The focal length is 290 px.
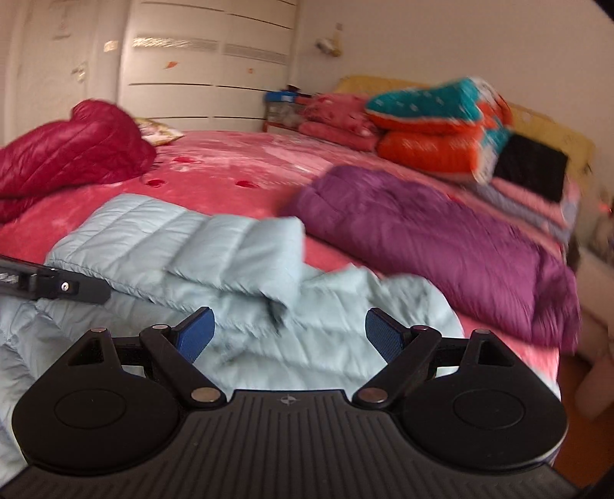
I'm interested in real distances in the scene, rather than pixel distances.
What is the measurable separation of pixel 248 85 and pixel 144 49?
3.456 ft

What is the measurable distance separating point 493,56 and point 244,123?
221.1cm

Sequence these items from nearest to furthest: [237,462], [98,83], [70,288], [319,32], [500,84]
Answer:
1. [237,462]
2. [70,288]
3. [500,84]
4. [98,83]
5. [319,32]

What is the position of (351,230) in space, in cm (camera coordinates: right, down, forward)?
(6.3, -2.4, 34.7)

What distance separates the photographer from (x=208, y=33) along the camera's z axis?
1.808 m

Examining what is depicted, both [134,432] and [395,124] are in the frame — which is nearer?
[134,432]

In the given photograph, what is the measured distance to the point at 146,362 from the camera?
78 mm

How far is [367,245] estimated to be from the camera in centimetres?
33.4

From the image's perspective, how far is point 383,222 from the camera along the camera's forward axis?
342 millimetres

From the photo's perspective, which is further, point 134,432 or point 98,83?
point 98,83

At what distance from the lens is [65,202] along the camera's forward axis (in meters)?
0.288

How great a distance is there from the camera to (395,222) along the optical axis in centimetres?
34.2

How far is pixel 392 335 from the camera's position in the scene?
0.329 ft

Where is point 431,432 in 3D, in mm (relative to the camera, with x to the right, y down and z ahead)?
(26, 36, 43)

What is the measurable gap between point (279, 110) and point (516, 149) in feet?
6.639

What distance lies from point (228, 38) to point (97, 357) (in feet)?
8.991

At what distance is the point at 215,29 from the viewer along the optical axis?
182.0cm

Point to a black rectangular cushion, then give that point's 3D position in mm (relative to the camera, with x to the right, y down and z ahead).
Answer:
(531,166), at (1000, -362, 886)

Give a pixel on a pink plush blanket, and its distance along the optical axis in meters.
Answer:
(238, 169), 0.533 meters
